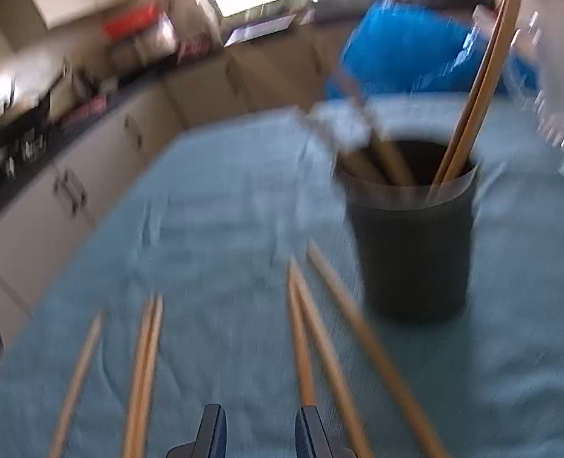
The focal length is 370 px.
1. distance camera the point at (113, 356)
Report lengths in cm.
27.9 centimetres
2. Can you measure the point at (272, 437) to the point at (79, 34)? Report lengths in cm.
230.1 centimetres
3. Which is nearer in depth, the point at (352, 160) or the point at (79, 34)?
The point at (352, 160)
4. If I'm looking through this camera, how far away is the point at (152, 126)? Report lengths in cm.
152.5 centimetres
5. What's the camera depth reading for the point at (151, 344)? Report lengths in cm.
27.5 centimetres
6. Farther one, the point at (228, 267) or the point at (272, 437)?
The point at (228, 267)
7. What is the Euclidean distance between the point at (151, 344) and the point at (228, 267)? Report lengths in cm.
9.5 centimetres
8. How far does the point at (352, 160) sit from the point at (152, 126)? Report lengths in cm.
149.9 centimetres
